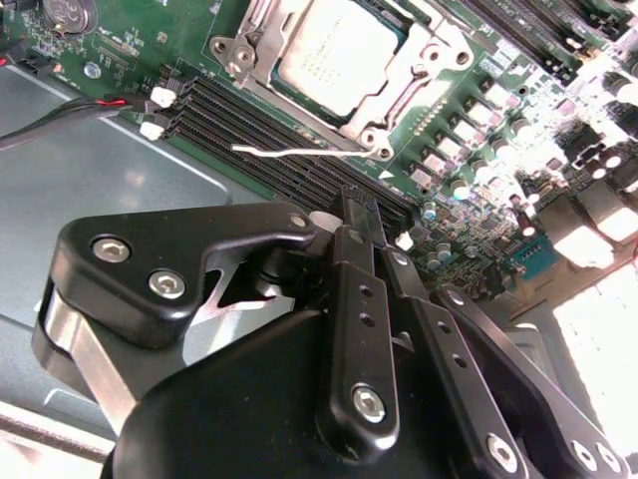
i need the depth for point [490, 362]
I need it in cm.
10.2 centimetres

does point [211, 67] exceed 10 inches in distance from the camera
no

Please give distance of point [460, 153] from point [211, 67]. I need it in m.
0.128 metres

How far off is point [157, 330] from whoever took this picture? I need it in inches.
2.7 inches

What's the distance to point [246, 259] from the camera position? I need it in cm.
10.9 centimetres

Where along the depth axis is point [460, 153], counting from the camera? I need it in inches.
7.7 inches

